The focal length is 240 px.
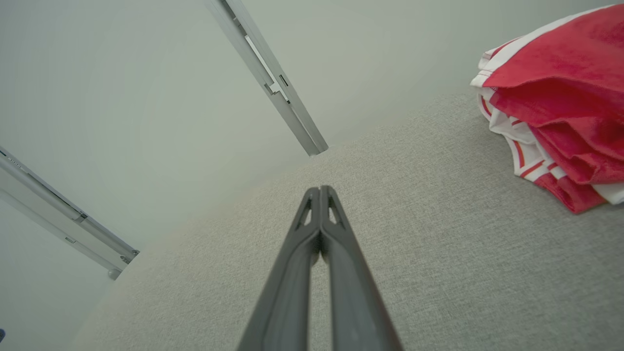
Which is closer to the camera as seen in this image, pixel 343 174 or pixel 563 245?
pixel 563 245

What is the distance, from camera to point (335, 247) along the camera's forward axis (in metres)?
0.07

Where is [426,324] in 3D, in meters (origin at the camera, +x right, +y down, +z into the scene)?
(0.080, 0.104, 0.163)

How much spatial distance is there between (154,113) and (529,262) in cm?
92.4

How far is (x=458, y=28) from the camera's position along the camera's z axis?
1.922ft

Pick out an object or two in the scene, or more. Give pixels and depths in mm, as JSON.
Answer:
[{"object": "garment", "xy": [556, 102], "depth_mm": 168}]

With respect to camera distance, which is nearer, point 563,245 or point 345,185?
point 563,245

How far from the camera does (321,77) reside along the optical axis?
669 millimetres

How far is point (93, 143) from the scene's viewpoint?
2.717ft

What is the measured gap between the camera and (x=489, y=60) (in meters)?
0.22

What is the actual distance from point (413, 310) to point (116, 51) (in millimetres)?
921

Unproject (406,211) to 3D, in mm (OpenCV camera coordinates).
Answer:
(95, 38, 239)

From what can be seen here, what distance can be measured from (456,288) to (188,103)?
805mm

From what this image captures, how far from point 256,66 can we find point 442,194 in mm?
611

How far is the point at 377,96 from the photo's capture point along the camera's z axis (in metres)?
0.69

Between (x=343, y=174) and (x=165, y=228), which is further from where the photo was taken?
(x=165, y=228)

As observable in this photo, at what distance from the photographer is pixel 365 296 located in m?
0.06

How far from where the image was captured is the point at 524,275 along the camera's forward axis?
0.501 feet
